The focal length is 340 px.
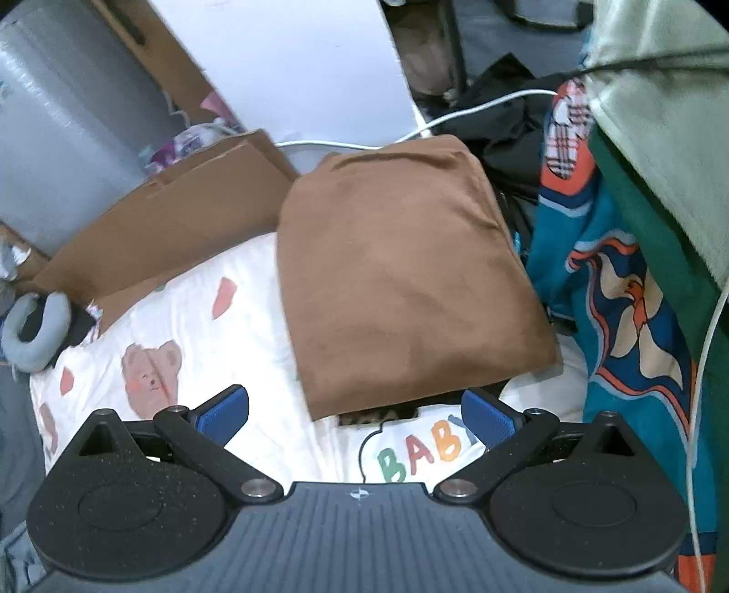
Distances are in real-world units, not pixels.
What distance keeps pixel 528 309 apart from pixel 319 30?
39.1 centimetres

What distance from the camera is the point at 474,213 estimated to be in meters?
0.359

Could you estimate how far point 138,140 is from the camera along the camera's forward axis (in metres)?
0.548

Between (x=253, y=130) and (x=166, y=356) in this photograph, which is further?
(x=166, y=356)

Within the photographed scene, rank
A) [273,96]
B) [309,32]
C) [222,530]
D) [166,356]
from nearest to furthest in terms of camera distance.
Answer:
[222,530] → [309,32] → [273,96] → [166,356]

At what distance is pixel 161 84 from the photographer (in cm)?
54.1

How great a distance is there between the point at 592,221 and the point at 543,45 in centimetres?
44.5

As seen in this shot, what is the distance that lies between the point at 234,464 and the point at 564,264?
0.297 m

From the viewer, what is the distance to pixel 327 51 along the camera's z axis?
32.3cm

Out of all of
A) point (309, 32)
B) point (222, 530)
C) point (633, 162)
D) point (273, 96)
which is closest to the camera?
point (222, 530)

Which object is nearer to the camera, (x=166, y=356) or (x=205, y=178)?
(x=205, y=178)

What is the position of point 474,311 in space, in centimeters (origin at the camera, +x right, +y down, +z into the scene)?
(10.8, 0.0, 32.1)

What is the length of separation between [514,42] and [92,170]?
2.694ft

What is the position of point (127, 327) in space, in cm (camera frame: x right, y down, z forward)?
(-53.0, 3.6, 63.0)

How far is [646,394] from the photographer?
0.180 m

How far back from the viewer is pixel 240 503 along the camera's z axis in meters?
0.053

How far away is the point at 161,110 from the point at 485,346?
86.1cm

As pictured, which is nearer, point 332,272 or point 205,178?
point 332,272

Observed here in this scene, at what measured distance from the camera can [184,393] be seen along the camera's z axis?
50.4 centimetres

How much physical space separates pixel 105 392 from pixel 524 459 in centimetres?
82.0

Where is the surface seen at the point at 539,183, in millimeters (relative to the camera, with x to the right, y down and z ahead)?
(222, -161, 368)

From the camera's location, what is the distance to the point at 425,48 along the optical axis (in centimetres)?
51.1

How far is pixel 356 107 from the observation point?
0.404m
